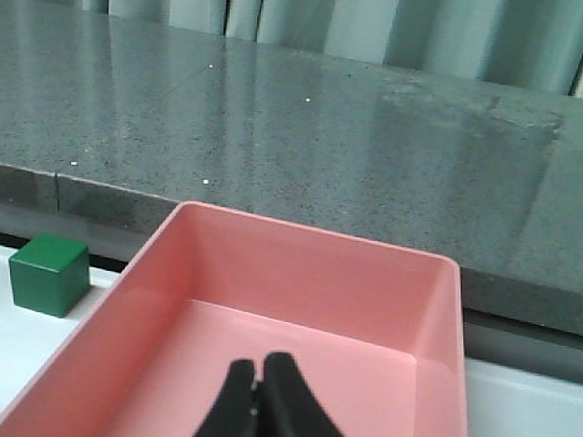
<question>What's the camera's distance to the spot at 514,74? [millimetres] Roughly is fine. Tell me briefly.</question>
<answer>Close to 989mm.</answer>
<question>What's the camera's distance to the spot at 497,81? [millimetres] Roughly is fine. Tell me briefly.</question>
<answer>Close to 993mm.</answer>
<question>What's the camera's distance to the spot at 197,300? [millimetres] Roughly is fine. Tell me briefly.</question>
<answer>Close to 558mm.</answer>
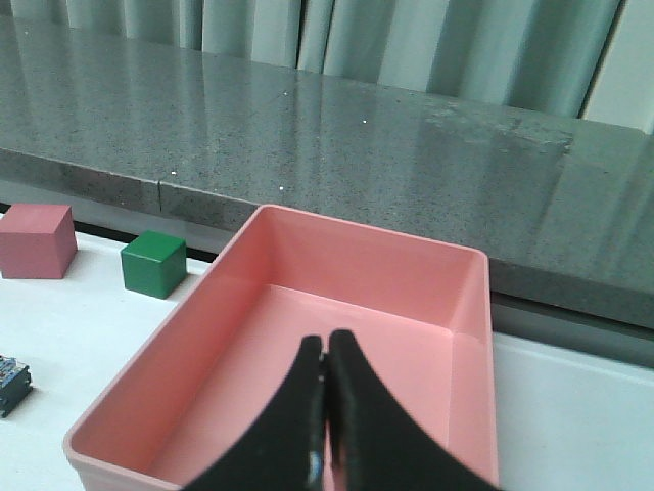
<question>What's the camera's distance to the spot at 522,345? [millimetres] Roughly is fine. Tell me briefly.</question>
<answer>Close to 530mm.</answer>
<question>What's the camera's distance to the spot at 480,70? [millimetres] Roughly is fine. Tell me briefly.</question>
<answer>Close to 946mm.</answer>
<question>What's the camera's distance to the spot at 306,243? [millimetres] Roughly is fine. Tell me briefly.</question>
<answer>Close to 526mm.</answer>
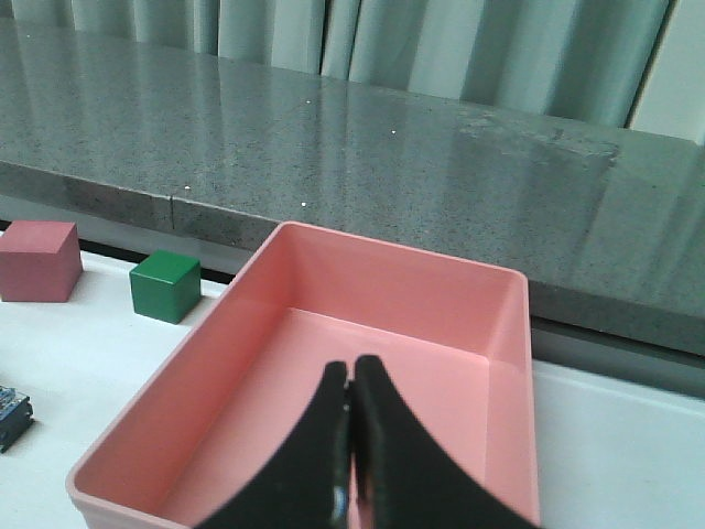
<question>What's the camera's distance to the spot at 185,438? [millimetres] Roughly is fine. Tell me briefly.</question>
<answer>Close to 387mm.</answer>
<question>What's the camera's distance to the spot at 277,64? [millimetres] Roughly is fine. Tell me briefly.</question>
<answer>Close to 1011mm.</answer>
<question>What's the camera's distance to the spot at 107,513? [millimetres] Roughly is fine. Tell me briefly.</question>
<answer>Close to 270mm.</answer>
